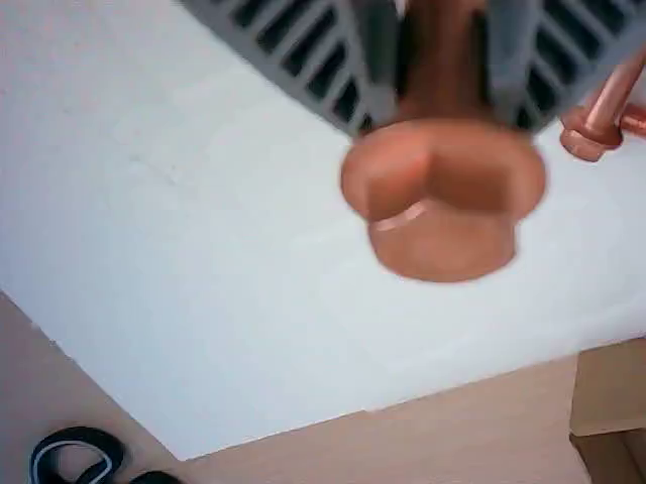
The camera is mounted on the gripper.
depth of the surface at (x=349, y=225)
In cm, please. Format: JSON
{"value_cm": 29.7}
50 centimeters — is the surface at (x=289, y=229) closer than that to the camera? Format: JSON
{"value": true}
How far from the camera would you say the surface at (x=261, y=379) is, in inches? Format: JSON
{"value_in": 10.7}
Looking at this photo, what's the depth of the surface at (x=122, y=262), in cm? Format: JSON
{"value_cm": 28.1}
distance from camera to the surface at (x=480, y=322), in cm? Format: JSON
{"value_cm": 31.0}
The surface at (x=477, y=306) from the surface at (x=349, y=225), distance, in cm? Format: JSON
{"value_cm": 10.1}
